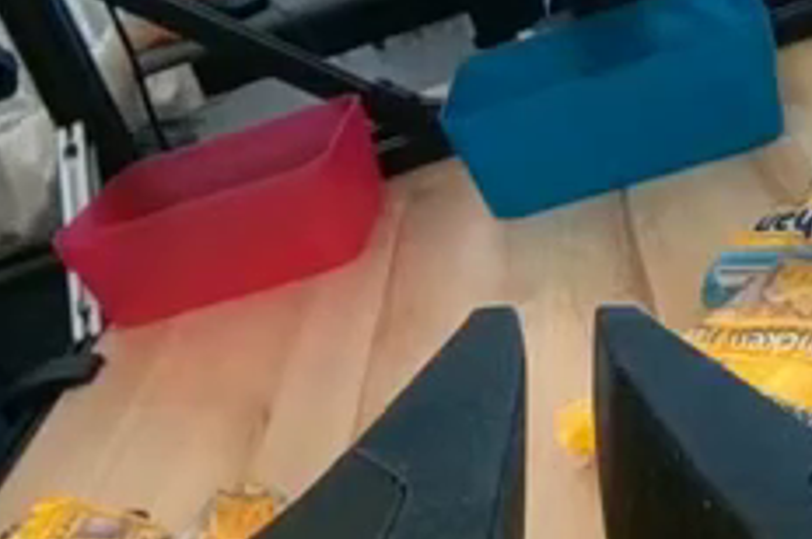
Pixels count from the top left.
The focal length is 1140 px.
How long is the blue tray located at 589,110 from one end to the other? Approx. 173mm
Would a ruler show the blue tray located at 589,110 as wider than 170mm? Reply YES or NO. NO
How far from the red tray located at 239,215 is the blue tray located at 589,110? Approx. 209mm
